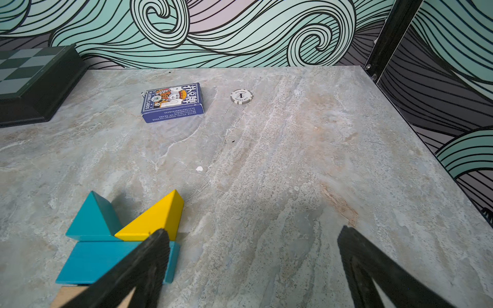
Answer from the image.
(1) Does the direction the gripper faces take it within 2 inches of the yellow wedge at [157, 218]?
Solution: No.
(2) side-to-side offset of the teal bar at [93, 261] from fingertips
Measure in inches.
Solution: left: 5.2
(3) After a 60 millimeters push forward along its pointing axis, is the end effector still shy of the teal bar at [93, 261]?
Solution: No.
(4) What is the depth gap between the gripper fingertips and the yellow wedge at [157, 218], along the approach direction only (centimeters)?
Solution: 5.4
